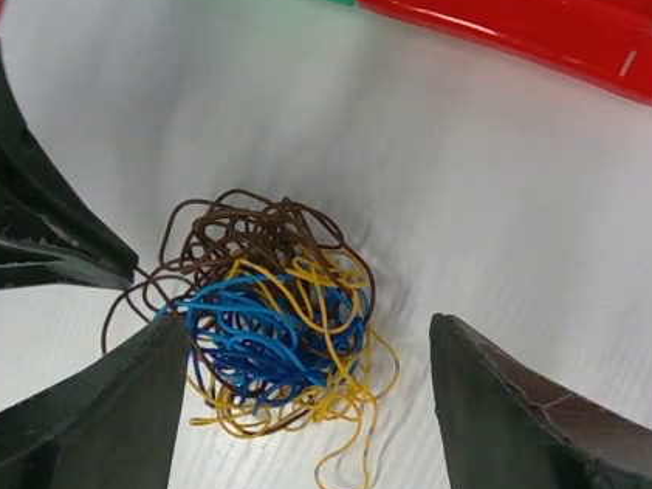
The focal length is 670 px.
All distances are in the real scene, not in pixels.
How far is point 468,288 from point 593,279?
0.158 feet

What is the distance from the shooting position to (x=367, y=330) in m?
0.278

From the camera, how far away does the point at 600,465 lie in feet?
0.223

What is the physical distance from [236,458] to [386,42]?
0.197 metres

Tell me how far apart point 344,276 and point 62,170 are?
16.6 centimetres

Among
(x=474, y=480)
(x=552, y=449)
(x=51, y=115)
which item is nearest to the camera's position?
(x=552, y=449)

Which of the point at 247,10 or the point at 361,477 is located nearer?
the point at 361,477

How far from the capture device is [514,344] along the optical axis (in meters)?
0.269

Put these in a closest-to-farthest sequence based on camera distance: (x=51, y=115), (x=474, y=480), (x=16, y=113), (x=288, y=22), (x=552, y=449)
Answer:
(x=552, y=449), (x=474, y=480), (x=16, y=113), (x=288, y=22), (x=51, y=115)

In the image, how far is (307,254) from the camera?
265mm

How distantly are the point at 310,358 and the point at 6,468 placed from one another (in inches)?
7.50

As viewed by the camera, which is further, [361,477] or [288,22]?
[288,22]

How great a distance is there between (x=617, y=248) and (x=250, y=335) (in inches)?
5.72

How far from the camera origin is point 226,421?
0.296 meters

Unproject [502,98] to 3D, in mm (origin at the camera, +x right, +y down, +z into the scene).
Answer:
(73, -60, 278)

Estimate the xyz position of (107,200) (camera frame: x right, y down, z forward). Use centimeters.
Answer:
(-10.8, -2.2, 32.8)

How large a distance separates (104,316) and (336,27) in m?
0.176

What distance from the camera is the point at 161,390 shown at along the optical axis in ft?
0.409

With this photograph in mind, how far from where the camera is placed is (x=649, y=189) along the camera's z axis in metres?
0.259

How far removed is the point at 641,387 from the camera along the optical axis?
0.255 metres

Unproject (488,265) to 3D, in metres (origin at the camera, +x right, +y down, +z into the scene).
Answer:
(0.066, 0.009, 0.274)

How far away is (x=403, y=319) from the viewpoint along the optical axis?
0.283m

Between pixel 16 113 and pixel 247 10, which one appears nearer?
pixel 16 113
